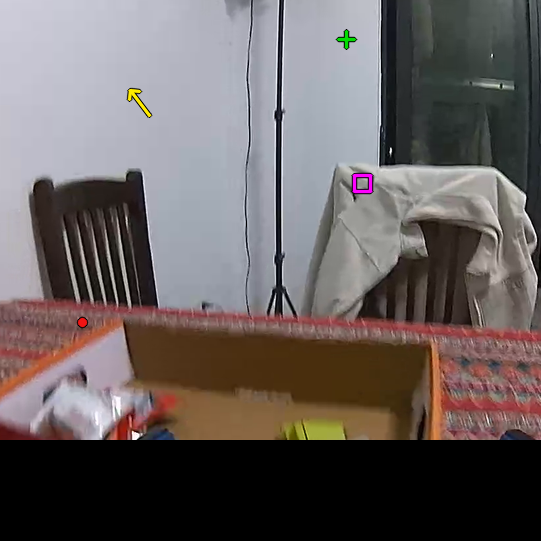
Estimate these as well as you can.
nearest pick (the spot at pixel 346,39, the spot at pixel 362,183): the spot at pixel 362,183
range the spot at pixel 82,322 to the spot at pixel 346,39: 1.6 m
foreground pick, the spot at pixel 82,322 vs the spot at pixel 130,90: the spot at pixel 82,322
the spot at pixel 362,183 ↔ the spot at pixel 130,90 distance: 0.7 m
